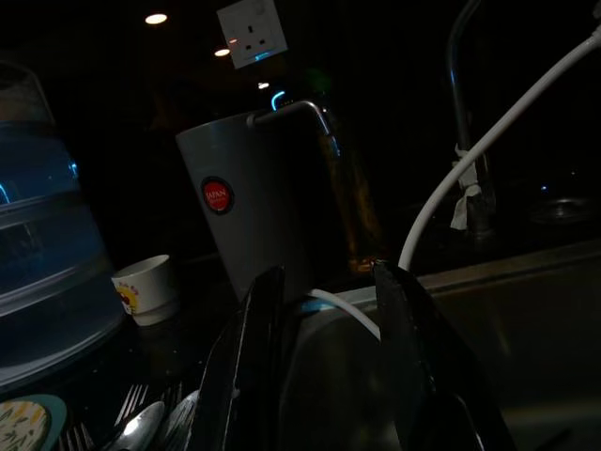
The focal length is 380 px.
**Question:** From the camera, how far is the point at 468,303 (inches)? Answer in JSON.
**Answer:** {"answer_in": 17.7}

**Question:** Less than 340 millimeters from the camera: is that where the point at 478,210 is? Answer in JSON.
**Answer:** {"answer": false}

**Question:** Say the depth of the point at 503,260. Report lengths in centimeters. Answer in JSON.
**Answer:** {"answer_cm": 45.5}

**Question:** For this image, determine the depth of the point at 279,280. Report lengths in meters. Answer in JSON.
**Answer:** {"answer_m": 0.097}

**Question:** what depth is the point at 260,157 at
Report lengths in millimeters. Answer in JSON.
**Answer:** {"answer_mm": 458}

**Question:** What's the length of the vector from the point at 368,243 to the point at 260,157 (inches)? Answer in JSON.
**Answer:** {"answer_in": 7.4}

